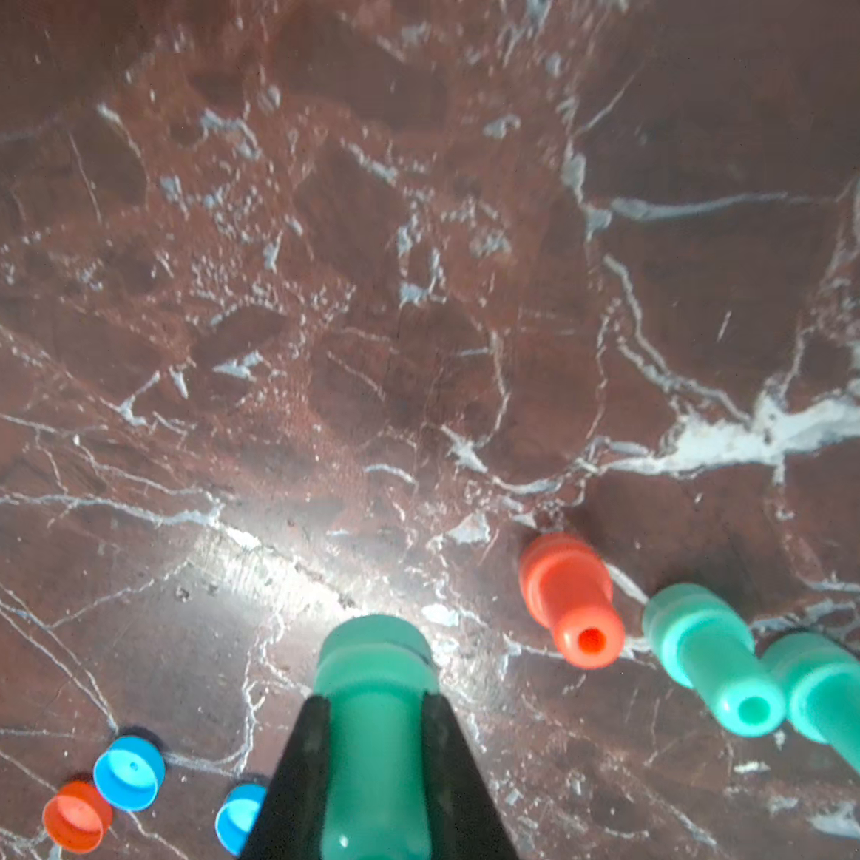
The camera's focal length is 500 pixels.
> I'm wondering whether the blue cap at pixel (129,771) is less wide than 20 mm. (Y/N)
N.
